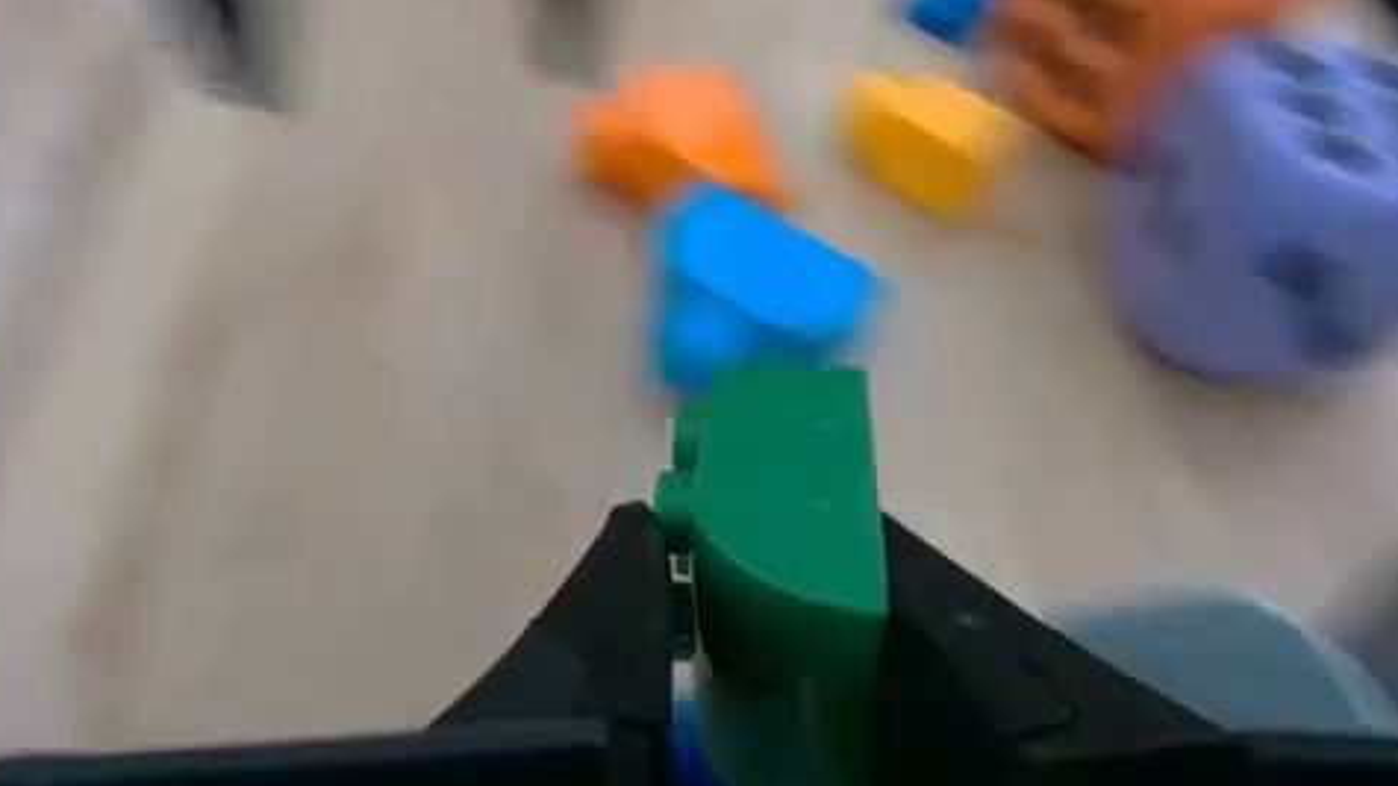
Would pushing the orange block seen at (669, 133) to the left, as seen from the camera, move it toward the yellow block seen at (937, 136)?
No.
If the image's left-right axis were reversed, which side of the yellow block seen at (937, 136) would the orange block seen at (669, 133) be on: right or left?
Right.
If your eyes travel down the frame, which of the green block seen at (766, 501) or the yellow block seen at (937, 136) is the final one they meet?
The green block.
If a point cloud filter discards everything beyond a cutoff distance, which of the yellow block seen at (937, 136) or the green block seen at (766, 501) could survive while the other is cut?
The green block.
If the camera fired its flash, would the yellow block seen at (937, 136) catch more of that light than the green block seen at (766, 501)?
No.
